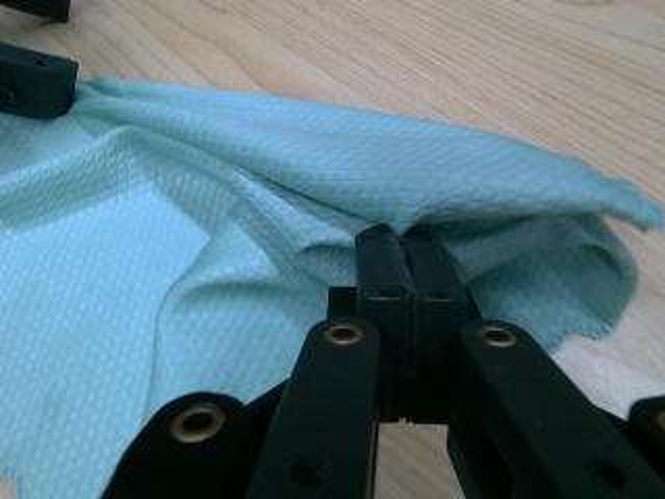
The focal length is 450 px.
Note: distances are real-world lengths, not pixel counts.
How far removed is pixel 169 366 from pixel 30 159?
0.11 m

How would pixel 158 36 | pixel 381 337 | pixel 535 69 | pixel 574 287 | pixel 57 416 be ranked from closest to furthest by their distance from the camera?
pixel 381 337 → pixel 574 287 → pixel 57 416 → pixel 535 69 → pixel 158 36

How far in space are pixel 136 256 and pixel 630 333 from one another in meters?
0.14

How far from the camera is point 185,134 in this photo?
134 mm

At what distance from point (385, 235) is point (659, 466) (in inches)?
2.43

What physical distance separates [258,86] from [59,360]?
11.2 centimetres

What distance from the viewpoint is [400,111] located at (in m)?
0.16

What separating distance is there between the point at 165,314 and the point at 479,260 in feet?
0.25

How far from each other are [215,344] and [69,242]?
0.07 m

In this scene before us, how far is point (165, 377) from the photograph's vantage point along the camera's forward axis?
0.10 m

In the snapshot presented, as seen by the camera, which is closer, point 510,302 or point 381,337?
point 381,337

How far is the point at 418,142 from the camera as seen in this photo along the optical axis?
111mm

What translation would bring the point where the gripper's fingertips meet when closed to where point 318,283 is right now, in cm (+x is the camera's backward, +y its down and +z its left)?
(0.0, 0.2, 1.8)

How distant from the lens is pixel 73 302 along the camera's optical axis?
0.13 metres

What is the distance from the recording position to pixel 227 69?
0.17 metres

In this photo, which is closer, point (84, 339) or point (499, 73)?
point (84, 339)

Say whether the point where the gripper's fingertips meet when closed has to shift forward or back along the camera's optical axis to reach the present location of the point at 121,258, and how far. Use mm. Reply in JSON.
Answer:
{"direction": "forward", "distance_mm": 22}

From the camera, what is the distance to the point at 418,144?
11.0 centimetres

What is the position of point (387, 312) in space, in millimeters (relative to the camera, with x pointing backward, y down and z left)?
(-77, 11, -9)

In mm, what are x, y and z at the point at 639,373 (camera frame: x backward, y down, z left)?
(-111, 32, -79)

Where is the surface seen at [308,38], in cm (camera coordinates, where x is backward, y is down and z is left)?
(-17.7, -8.3, 0.9)

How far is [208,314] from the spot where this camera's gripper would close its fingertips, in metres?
0.05

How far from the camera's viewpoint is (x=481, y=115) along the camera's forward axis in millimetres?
151

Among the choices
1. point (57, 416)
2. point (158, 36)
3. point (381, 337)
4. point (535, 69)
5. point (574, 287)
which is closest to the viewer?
point (381, 337)

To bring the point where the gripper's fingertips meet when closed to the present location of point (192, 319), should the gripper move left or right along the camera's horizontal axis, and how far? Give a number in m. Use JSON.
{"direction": "left", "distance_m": 0.049}

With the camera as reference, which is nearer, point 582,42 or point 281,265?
point 281,265

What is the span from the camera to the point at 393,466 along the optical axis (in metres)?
0.11
